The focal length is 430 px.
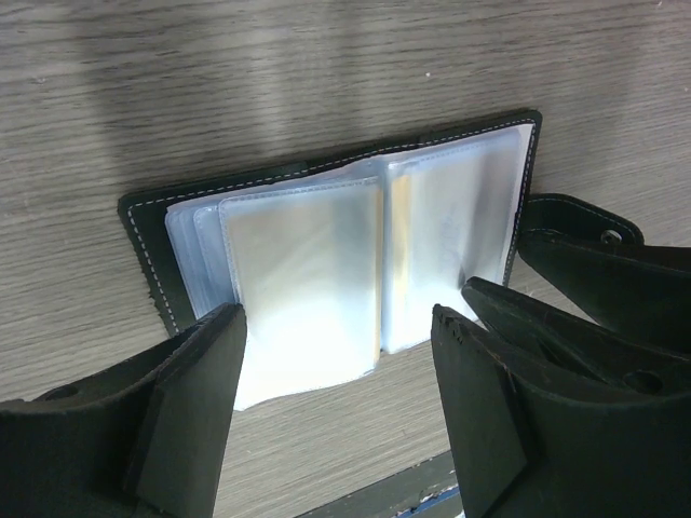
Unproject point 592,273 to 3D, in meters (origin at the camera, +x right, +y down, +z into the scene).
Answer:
(0.104, 0.005, 0.178)

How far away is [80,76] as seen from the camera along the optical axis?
4.17 inches

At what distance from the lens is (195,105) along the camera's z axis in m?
0.120

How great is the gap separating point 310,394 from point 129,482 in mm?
142

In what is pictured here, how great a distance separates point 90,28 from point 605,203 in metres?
0.233

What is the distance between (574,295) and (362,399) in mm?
117

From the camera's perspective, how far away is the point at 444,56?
0.143 metres

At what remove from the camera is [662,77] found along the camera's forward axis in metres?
0.190

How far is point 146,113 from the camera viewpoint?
116mm

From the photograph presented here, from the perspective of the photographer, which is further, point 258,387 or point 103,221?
point 258,387

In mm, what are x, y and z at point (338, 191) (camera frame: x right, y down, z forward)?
(-3, -23, 143)

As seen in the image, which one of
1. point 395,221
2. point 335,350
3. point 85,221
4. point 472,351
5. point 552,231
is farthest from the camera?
point 552,231

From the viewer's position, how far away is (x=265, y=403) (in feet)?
0.643

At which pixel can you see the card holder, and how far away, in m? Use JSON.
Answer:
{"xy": [146, 231], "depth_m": 0.129}

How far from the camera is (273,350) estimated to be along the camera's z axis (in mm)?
168

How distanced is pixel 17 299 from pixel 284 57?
0.356 ft

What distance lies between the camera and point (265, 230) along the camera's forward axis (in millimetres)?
140

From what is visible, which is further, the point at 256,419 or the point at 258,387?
the point at 256,419
